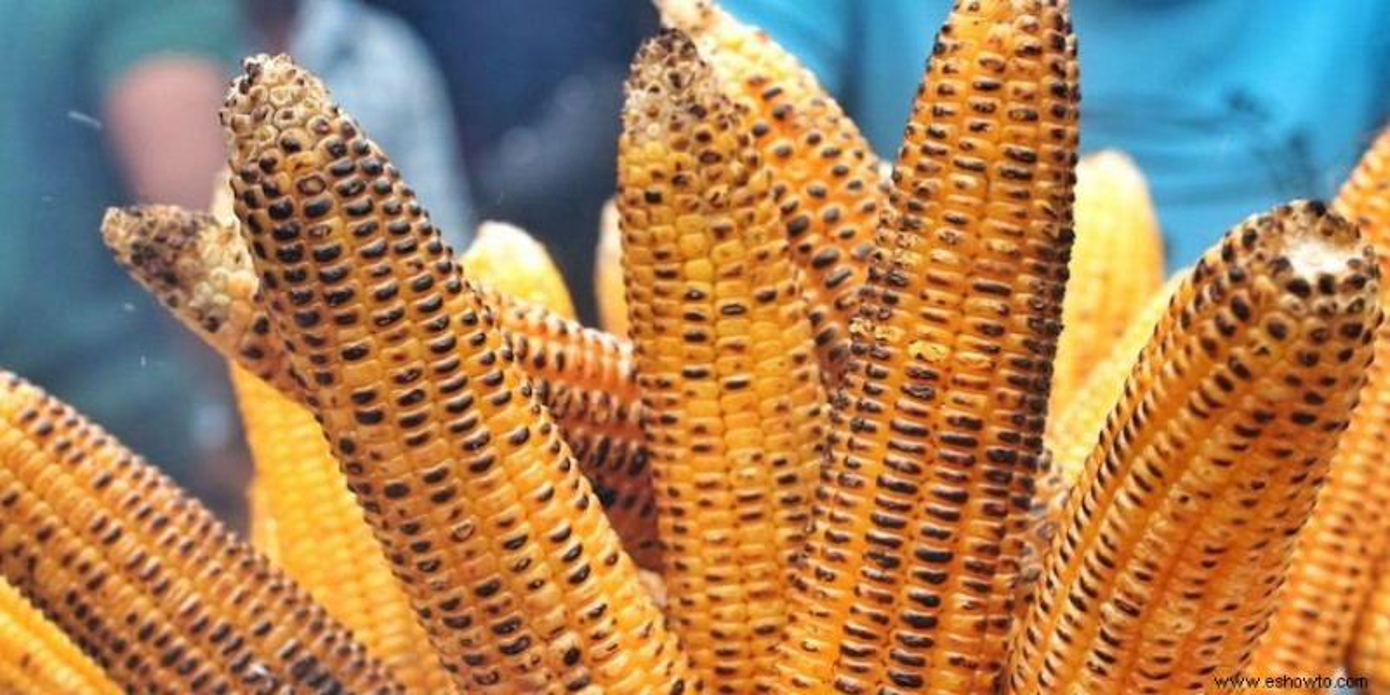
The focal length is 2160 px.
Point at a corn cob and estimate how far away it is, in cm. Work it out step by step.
Pixel: (530, 330)
Endpoints: (103, 231), (640, 440)
Size in pixels = √((640 − 103)² + (440 − 231)²) = 576 px
Real size ≈ 15.0 cm
Distance = focal length × real size / size in pixels = 2160 × 15.0 / 576 = 56.2 cm
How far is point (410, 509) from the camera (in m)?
0.475
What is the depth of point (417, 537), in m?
0.477
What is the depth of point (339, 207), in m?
0.457
